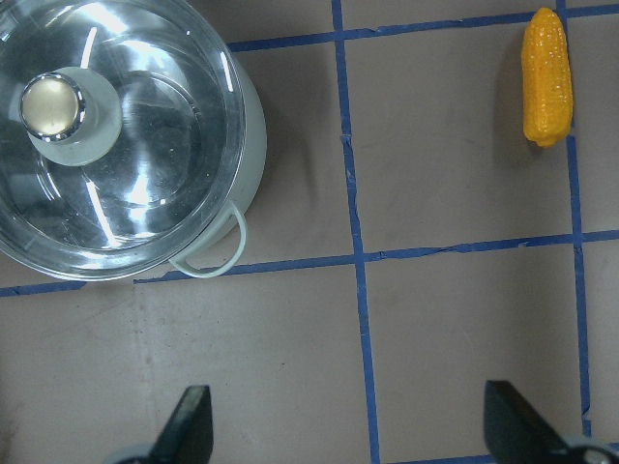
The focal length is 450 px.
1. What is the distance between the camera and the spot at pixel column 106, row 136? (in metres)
0.308
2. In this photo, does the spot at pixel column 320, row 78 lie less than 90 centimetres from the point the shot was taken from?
yep
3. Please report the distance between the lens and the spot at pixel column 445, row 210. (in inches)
18.9
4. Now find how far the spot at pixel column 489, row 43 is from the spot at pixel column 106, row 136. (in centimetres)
38.9
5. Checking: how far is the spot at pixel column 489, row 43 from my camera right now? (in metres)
0.470
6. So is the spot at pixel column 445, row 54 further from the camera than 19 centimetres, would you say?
yep
